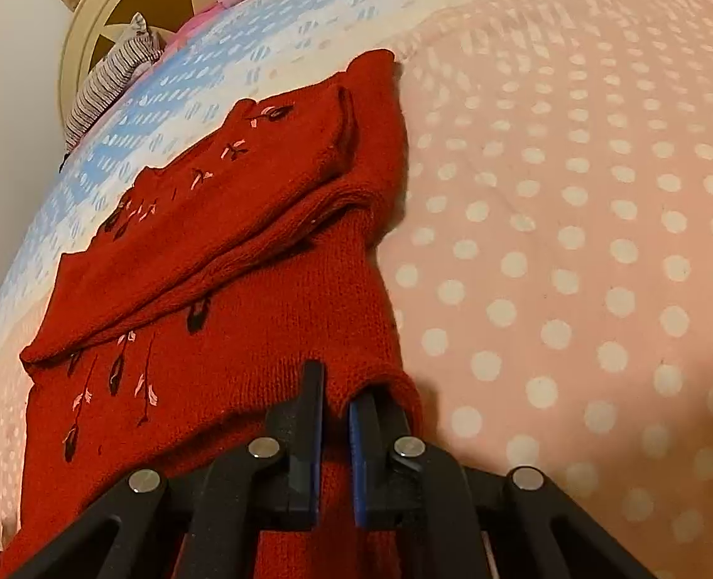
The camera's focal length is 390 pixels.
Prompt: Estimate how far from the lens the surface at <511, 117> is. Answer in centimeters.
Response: Roughly 16.4 centimeters.

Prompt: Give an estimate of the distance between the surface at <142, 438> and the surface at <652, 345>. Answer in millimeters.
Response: Roughly 218 millimeters.

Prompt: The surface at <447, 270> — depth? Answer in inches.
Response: Roughly 5.4 inches.

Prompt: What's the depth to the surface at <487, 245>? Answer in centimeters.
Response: Roughly 13.3 centimeters.

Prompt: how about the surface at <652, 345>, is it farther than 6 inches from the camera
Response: Nope.

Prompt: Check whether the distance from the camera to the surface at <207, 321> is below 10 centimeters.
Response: Nope.

